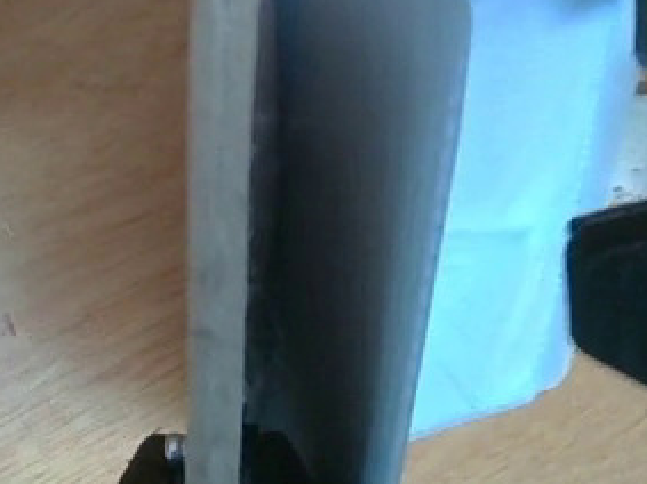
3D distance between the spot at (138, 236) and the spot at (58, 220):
1.3 cm
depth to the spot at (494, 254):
16.3 cm
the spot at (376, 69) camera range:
10.0 cm
